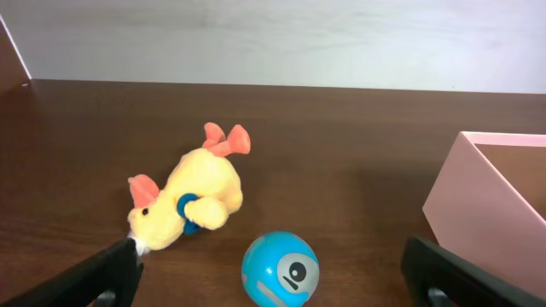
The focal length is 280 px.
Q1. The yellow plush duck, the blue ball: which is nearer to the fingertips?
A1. blue ball

